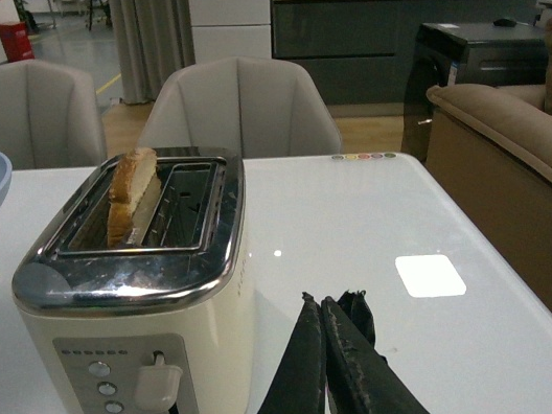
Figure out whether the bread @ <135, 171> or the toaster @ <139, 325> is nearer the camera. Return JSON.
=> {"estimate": "toaster"}
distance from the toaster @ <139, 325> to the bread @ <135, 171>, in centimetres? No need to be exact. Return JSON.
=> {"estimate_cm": 13}
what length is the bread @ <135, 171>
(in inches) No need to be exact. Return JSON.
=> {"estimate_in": 3}
